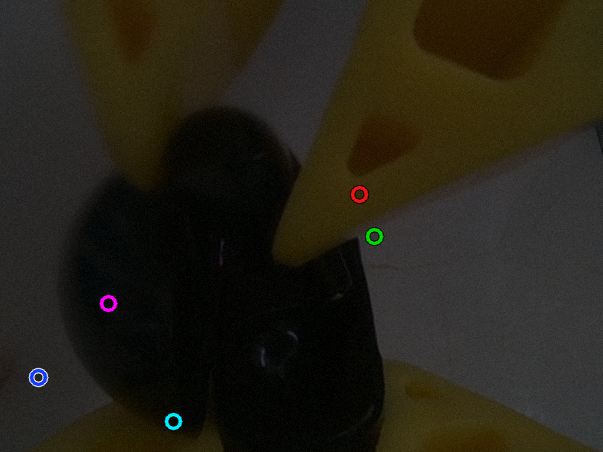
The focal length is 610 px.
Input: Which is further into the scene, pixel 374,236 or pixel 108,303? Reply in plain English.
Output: Probably pixel 374,236.
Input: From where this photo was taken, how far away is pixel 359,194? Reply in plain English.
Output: The depth is 0.054 m.
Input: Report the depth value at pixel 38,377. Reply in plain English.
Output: Approximately 0.223 m.
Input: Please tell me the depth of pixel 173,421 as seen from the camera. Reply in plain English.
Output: Depth: 0.068 m.
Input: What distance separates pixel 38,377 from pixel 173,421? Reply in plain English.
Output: 0.179 m
